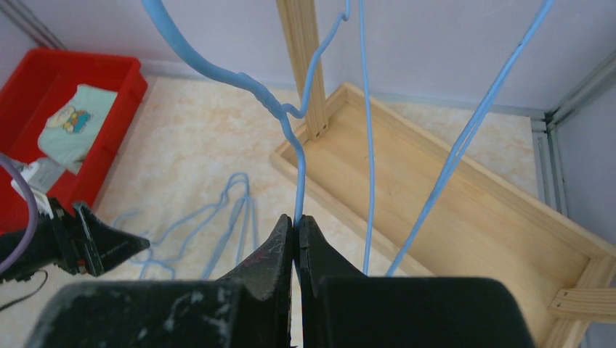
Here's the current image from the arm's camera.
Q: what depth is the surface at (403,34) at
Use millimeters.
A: Its depth is about 586 mm.
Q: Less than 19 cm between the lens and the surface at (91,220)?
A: No
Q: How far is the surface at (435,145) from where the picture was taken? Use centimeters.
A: Roughly 60.6 cm.
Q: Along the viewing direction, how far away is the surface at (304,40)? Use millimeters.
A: I'd say 414 mm.
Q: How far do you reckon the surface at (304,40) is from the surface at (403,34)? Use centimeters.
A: Roughly 26.6 cm in a straight line.
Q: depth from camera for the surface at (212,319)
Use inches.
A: It's 1.2 in away.
